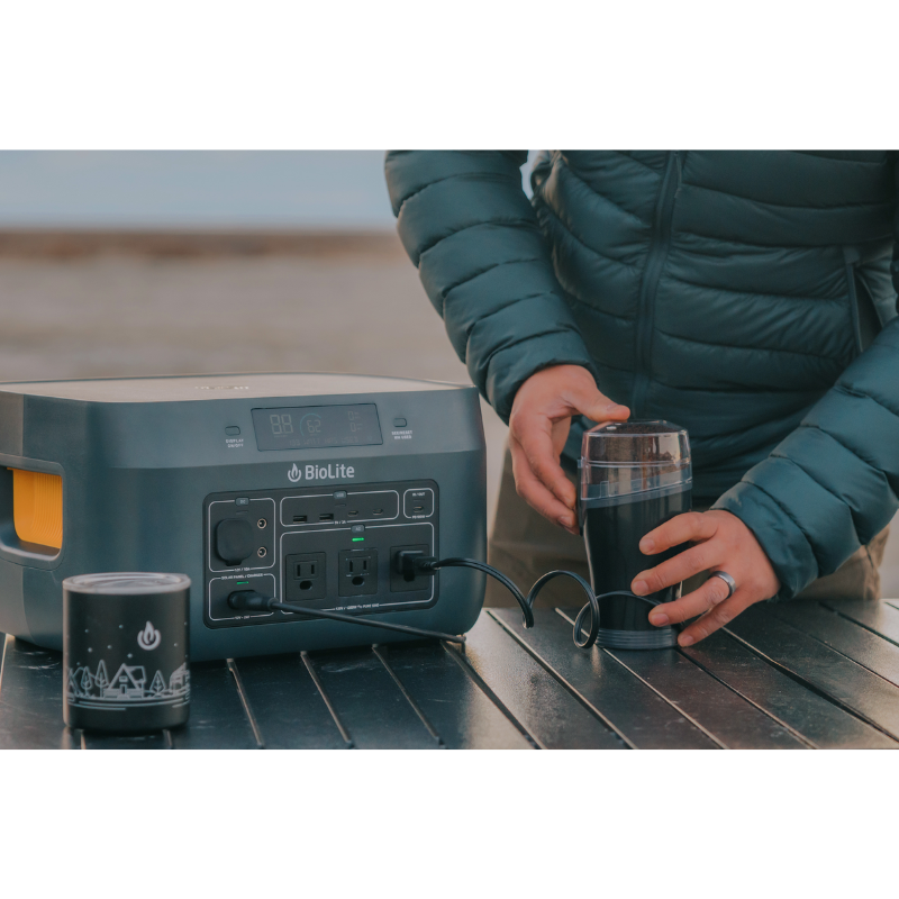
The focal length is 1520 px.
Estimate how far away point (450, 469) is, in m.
1.26
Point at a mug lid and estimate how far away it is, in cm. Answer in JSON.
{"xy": [127, 582], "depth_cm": 106.8}
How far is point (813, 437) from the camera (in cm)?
128.6
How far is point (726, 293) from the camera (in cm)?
147.8
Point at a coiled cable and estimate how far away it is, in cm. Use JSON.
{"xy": [535, 592], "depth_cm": 128.6}
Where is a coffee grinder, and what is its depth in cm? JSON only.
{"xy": [625, 516], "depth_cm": 123.6}
